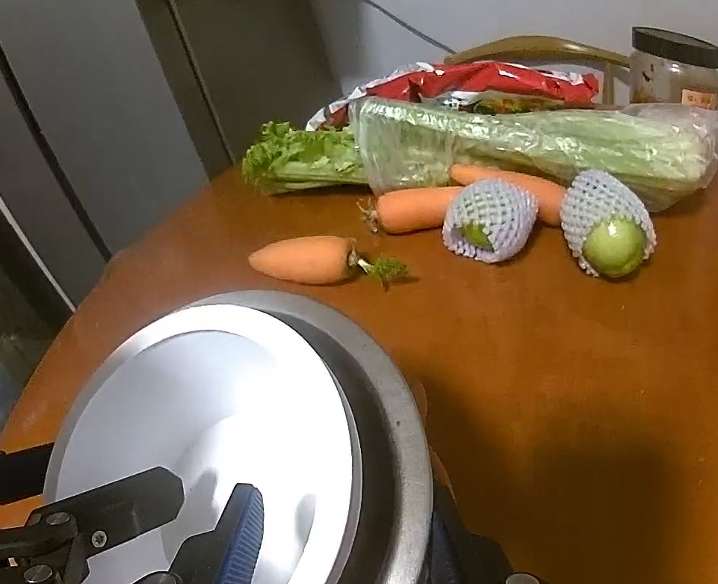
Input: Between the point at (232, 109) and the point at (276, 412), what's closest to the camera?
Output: point at (276, 412)
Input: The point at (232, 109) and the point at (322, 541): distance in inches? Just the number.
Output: 37.4
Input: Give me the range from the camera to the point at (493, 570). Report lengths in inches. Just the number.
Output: 3.0
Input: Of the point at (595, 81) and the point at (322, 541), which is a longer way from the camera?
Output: point at (595, 81)
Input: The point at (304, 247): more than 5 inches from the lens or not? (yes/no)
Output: Yes
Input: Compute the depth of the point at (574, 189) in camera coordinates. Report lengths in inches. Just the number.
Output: 10.7
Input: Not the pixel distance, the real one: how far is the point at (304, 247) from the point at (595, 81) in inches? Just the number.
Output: 13.0
